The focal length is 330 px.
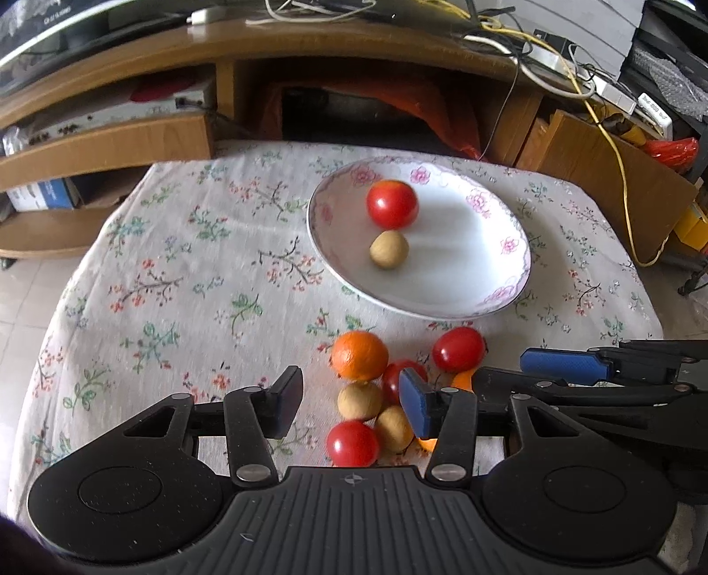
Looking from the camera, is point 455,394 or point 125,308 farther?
point 125,308

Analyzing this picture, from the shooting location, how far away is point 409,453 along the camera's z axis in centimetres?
18.3

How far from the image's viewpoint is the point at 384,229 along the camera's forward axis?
0.914 feet

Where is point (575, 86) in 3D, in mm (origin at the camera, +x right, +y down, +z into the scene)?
(316, -302, 314)

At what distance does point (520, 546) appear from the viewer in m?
0.038

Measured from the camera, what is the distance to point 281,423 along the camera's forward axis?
10.2cm

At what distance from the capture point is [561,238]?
31.3 centimetres

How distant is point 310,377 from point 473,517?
0.542 feet

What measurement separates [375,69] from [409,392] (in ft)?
1.511

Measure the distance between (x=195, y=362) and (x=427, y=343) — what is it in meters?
0.159

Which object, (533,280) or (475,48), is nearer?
(533,280)

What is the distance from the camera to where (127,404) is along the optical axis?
166mm

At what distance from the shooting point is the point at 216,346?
205mm

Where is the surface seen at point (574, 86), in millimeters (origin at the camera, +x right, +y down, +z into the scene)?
(331, -319, 333)

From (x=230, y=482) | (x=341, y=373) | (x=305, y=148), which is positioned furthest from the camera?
(x=305, y=148)

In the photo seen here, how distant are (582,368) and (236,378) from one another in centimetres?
20.6

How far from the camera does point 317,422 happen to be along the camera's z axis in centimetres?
18.8

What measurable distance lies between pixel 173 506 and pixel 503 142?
1.921ft

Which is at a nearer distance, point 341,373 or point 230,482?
point 230,482

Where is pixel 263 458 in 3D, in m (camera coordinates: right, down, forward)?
(-0.020, 0.036, 0.066)

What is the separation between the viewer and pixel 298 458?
0.173 meters

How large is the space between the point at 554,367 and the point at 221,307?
0.221 m

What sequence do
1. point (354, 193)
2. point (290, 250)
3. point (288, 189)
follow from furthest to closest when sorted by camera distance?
point (288, 189) > point (354, 193) > point (290, 250)
